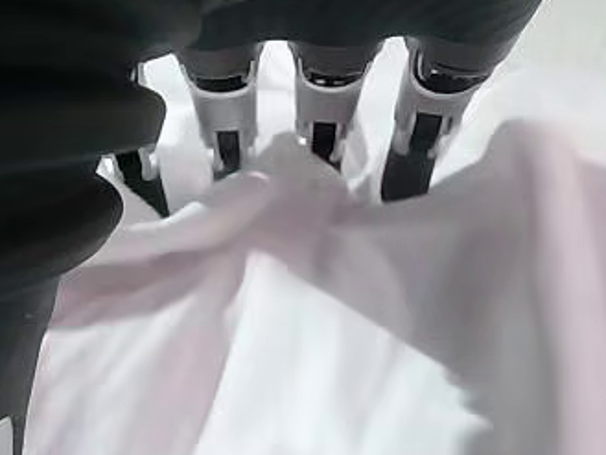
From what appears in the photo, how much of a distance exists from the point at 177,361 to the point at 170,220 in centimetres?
3.5

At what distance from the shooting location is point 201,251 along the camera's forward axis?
14.1 cm

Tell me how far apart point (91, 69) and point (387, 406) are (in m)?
0.089

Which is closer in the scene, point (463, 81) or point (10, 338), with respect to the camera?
point (10, 338)

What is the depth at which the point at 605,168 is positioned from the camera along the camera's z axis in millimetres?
159

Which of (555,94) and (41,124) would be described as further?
(555,94)

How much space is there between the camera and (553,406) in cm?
11.4

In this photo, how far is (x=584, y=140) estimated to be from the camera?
6.62 inches

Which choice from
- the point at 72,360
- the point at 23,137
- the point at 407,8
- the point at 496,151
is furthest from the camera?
the point at 496,151

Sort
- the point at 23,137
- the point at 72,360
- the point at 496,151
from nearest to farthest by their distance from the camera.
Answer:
1. the point at 23,137
2. the point at 72,360
3. the point at 496,151

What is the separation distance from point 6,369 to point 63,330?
0.076 metres

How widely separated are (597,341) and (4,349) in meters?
0.111

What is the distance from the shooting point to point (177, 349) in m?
0.125

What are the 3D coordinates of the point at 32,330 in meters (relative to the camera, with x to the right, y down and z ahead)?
(-0.029, 0.011, 0.060)

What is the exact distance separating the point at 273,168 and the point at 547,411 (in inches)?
3.35

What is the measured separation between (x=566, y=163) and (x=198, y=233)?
0.302 ft

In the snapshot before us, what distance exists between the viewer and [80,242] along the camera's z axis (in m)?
0.060

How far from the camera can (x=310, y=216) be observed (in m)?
0.153

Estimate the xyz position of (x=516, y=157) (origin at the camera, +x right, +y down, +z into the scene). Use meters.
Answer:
(0.053, -0.017, 0.156)

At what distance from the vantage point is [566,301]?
0.125 m

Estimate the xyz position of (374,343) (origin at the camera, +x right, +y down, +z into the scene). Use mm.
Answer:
(16, 26, 129)

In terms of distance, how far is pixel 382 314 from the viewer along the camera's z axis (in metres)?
0.134
